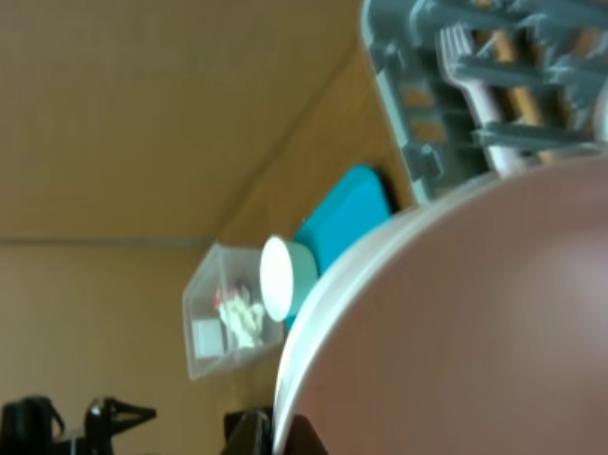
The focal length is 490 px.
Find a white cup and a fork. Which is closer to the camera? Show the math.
White cup: pixel (289, 269), depth ≈ 65.3 cm
Fork: pixel (484, 100), depth ≈ 36.4 cm
Comparison: 36.4 < 65.3
Closer: fork
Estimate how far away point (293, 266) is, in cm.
64.2
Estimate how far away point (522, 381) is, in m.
0.126
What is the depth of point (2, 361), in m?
1.041
